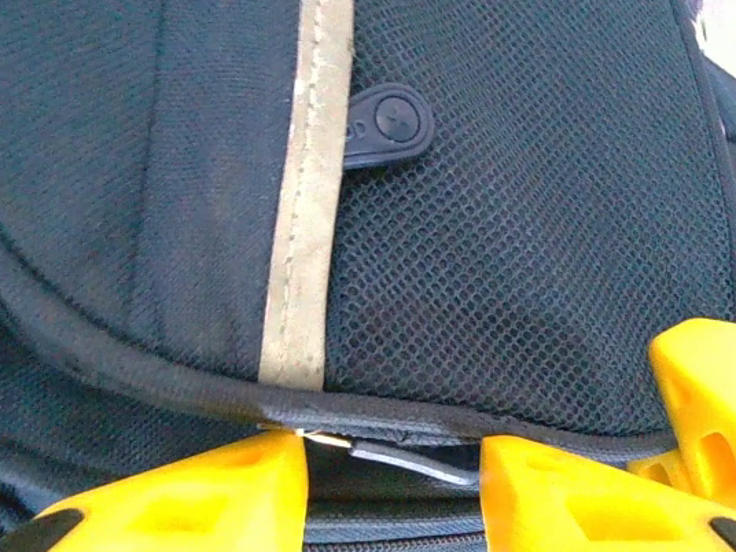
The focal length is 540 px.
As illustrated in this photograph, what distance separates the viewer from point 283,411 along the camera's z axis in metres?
0.081

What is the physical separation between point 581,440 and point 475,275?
3.7 cm

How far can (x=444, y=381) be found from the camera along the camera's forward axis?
9.2 cm

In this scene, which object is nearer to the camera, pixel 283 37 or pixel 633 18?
pixel 283 37

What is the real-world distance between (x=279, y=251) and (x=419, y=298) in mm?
25

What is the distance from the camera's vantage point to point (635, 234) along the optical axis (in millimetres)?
113

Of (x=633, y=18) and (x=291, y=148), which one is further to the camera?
(x=633, y=18)

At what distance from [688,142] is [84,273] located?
13.4 cm

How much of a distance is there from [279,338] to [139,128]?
4.6 centimetres

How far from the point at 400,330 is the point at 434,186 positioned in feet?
0.091

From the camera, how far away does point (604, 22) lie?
129mm

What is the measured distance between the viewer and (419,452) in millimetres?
96

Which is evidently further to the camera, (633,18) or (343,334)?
(633,18)

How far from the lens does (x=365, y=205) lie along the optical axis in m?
0.095

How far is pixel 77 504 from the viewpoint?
67 millimetres

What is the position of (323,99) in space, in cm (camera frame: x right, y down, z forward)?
(-0.8, -3.0, 9.4)

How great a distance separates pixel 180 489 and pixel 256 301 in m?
0.030

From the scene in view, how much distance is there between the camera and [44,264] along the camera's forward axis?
0.281 feet

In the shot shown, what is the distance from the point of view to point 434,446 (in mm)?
97

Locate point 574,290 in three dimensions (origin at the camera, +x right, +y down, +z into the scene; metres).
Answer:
(0.041, 0.003, 0.104)

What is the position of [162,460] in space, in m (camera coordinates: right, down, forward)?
(-0.036, 0.032, 0.094)
